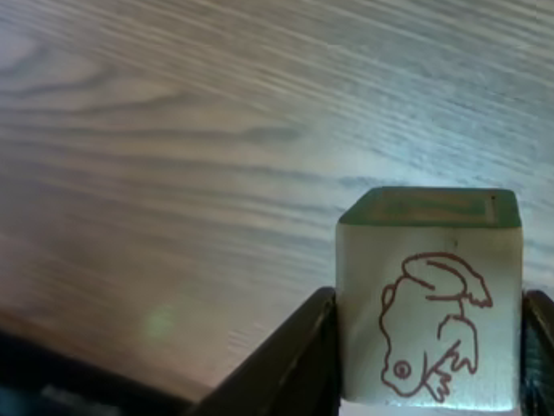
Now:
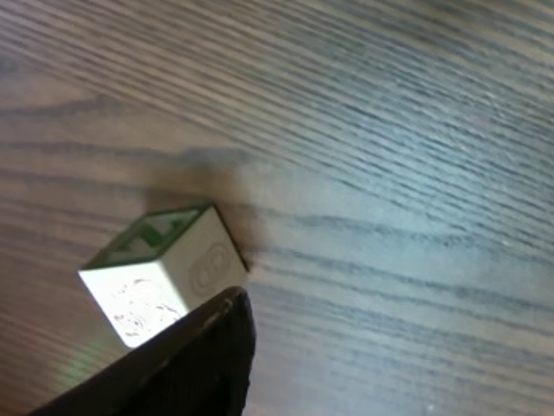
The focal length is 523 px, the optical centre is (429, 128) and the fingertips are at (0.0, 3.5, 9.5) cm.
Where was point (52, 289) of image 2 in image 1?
[141, 252]
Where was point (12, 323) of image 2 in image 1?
[108, 283]
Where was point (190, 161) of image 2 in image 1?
[251, 139]
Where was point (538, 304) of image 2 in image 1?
[531, 242]
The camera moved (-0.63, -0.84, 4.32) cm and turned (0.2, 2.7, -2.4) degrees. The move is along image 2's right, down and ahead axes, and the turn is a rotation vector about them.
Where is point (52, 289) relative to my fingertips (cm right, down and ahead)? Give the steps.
Match in image 1: (141, 252)
Lens distortion: small
Corrected for the turn = (141, 252) rotated by (-0.2, -2.7, 2.4) degrees = (103, 244)
Shift in x = 103 - 52 = 51 px
Pixels from centre = 103 - 429 = -326 px
Depth = (focal length * move right - pixels from centre * move ahead) / shift = (523 * (-0.63) - (-326) * 4.32) / 51 = (-329.49 - (-1408.32)) / 51 = 1078.83 / 51 = 21.2 cm
Right of the camera ≈ -15.5 cm
Down from the camera ≈ 6.7 cm
Offset = (right, down, depth) - fingertips = (-15.5, 6.7, 21.2) - (0.0, 3.5, 9.5) = (-15.5, 3.2, 11.7) cm
Between the fingers? no
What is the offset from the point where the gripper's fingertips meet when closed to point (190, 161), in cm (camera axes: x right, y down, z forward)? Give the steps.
Match in image 1: (251, 139)
Lens distortion: small
Corrected for the turn = (251, 139) rotated by (-0.2, -2.7, 2.4) degrees = (223, 133)
Shift in x = 223 - 190 = 33 px
Pixels from centre = 223 - 429 = -206 px
Depth = (focal length * move right - pixels from centre * move ahead) / shift = (523 * (-0.63) - (-206) * 4.32) / 33 = (-329.49 - (-889.92)) / 33 = 560.43 / 33 = 17.0 cm
Right of the camera = (x - centre x) * depth / focal length = (190 - 429) * 17.0 / 523 = -7.8 cm
Down from the camera = (y - centre y) * depth / focal length = (161 - 128) * 17.0 / 523 = 1.1 cm
Offset = (right, down, depth) - fingertips = (-7.8, 1.1, 17.0) - (0.0, 3.5, 9.5) = (-7.8, -2.4, 7.5) cm
Between the fingers? no
